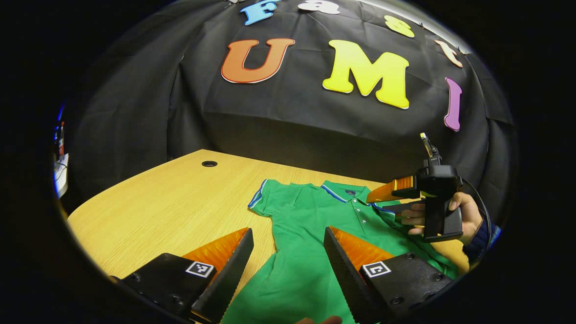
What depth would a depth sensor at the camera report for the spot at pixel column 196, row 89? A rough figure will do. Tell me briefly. 513 mm or so.
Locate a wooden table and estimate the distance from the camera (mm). column 166, row 203, 231 mm
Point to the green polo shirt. column 318, row 233
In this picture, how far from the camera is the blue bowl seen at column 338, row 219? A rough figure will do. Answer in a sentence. I can't answer that: there isn't a blue bowl in the photo.
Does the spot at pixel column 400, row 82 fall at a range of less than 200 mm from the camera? Nope
